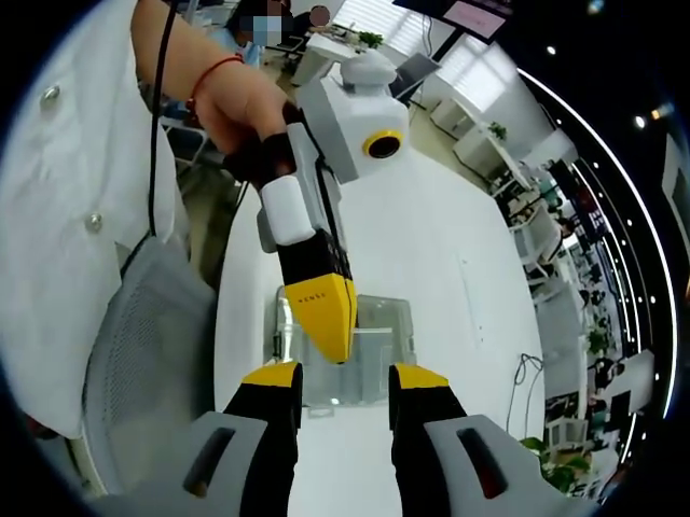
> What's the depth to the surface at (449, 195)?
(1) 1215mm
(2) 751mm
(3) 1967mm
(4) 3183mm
2
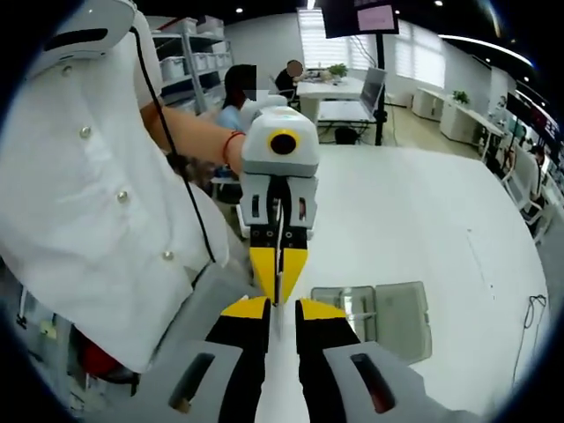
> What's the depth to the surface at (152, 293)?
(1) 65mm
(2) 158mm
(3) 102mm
2
